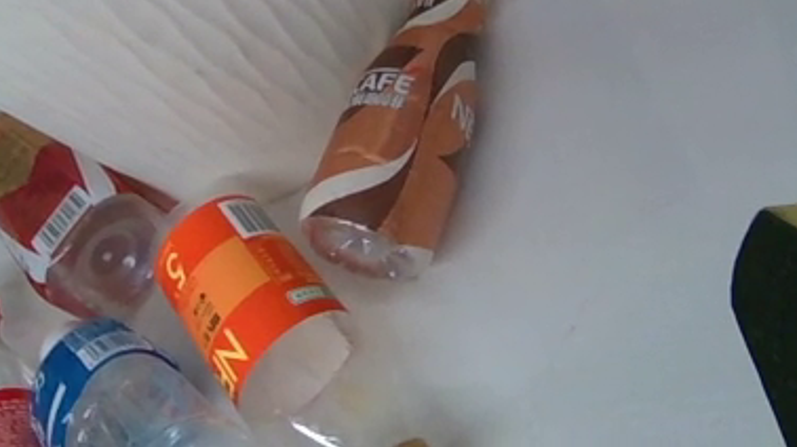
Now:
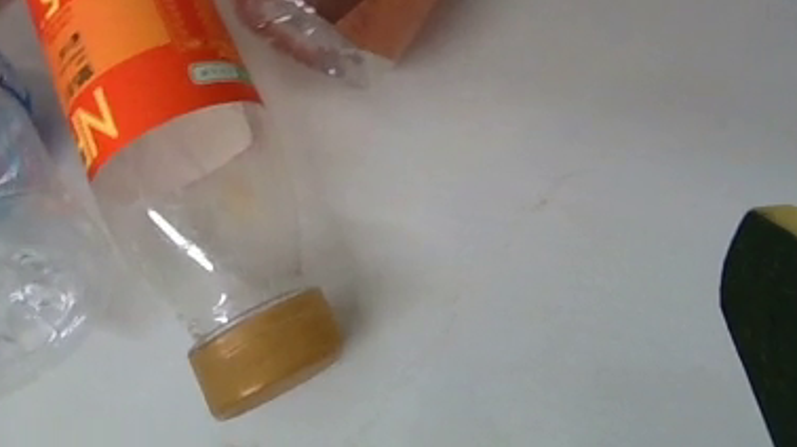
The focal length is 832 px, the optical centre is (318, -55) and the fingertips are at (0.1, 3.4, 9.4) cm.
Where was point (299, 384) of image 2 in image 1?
out of view
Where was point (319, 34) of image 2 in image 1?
[373, 246]
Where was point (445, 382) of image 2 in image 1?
out of view
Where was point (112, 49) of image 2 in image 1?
[230, 296]
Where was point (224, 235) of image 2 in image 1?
[348, 427]
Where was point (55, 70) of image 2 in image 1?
[193, 327]
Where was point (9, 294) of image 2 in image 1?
out of view
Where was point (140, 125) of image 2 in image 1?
[262, 344]
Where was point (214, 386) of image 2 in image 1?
out of view
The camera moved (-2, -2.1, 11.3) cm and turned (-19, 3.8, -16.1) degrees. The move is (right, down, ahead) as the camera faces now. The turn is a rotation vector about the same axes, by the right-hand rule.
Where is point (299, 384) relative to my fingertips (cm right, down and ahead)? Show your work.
In image 1: out of view, so can't triangulate
Depth ≈ 23.5 cm
Right of the camera = (x - centre x) × depth / focal length = (299 - 318) × 23.5 / 832 = -0.5 cm
Down from the camera = (y - centre y) × depth / focal length = (384 - (-55)) × 23.5 / 832 = 12.4 cm
Offset = (right, down, depth) - fingertips = (-0.5, 12.4, 23.5) - (0.1, 3.4, 9.4) = (-0.6, 9.0, 14.1) cm
Is that point where the fingertips would close? no
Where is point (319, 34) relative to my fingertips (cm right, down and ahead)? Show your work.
In image 1: (373, 246)
Lens distortion: small
With the camera's turn undone = (373, 246) rotated by (19, -3.8, 16.1) degrees = (273, -43)
Parallax in y = -43 - 34 = -77 px
Pixels from centre = -43 - (-55) = 12 px
Depth = (focal length × move down - pixels from centre × move ahead) / parallax = (832 × (-2.1) - 12 × 11.3) / (-77) = (-1747.2 - 135.6) / (-77) = -1882.8 / (-77) = 24.5 cm
Right of the camera = (x - centre x) × depth / focal length = (319 - 318) × 24.5 / 832 = 0.0 cm
Down from the camera = (y - centre y) × depth / focal length = (34 - (-55)) × 24.5 / 832 = 2.6 cm
Offset = (right, down, depth) - fingertips = (0.0, 2.6, 24.5) - (0.1, 3.4, 9.4) = (-0.1, -0.8, 15.1) cm
Is that point where the fingertips would close? no
